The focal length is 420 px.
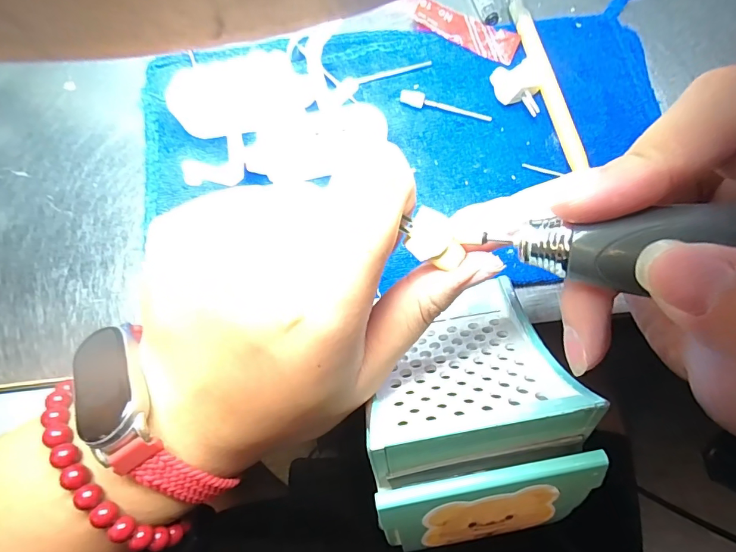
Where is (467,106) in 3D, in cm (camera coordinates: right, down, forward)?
(5.4, -9.0, 22.6)

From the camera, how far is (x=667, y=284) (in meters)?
0.09

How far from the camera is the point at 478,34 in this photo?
233 millimetres

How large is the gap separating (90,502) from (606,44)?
12.35 inches

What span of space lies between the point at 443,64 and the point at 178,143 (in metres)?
0.15

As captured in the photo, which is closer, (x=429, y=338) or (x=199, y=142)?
(x=429, y=338)

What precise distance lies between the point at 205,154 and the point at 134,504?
163mm

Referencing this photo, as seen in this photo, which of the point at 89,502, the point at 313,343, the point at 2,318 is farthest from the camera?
the point at 2,318

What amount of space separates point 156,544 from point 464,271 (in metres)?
0.14

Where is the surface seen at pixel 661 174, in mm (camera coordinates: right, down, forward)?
(66, -22, 91)

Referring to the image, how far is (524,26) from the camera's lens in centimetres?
22.9

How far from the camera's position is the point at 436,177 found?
216mm

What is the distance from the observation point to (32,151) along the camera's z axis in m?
0.23

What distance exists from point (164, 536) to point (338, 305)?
11.6cm

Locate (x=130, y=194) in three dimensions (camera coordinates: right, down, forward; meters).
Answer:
(-0.120, -0.041, 0.223)

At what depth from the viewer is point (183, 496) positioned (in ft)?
0.48

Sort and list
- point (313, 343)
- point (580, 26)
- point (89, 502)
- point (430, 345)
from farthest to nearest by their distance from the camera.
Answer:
point (580, 26) → point (430, 345) → point (89, 502) → point (313, 343)

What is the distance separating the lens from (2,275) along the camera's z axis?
0.21m

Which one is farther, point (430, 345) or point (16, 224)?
point (16, 224)

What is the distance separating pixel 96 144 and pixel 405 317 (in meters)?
0.20

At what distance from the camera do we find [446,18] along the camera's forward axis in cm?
23.6

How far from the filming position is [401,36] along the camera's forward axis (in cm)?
23.8
